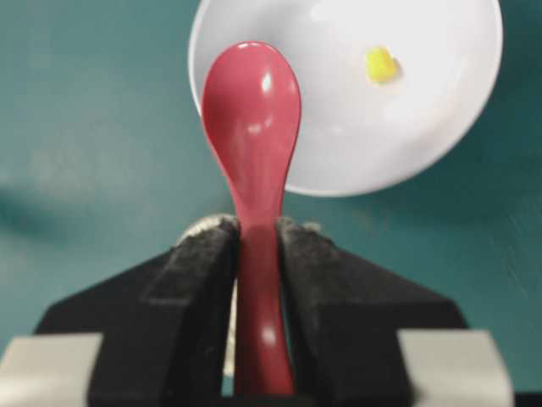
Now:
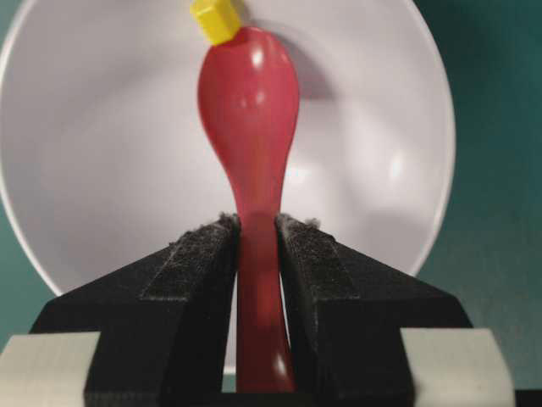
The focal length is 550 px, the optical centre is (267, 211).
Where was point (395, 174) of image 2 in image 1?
[465, 74]
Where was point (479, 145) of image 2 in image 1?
[534, 83]
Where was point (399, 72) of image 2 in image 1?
[465, 0]
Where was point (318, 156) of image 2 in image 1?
[407, 84]
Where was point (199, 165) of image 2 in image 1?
[318, 96]
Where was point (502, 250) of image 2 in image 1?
out of view
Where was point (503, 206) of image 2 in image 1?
out of view
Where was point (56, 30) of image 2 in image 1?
out of view
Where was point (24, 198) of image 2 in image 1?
[203, 85]
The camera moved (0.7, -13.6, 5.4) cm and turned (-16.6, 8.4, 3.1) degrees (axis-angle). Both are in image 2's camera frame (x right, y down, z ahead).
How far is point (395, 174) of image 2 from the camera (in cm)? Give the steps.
Same point in image 1: (465, 74)
Lens distortion: small
Corrected for the turn = (465, 74) rotated by (16.6, -8.4, -3.1) degrees = (383, -113)
Parallax in y = -113 - 174 = -287 px
Pixels from centre = -113 - 211 = -324 px
Depth = (focal length * move down - pixels from centre * move ahead) / parallax = (550 * (-13.6) - (-324) * 5.4) / (-287) = (-7480 - (-1749.6)) / (-287) = -5730.4 / (-287) = 20.0 cm
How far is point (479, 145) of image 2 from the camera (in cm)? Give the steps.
Same point in image 1: (534, 83)
Lens distortion: small
Corrected for the turn = (534, 83) rotated by (16.6, -8.4, -3.1) degrees = (453, -102)
Parallax in y = -102 - 145 = -247 px
Pixels from centre = -102 - 211 = -313 px
Depth = (focal length * move down - pixels from centre * move ahead) / parallax = (550 * (-13.6) - (-313) * 5.4) / (-247) = (-7480 - (-1690.2)) / (-247) = -5789.8 / (-247) = 23.4 cm
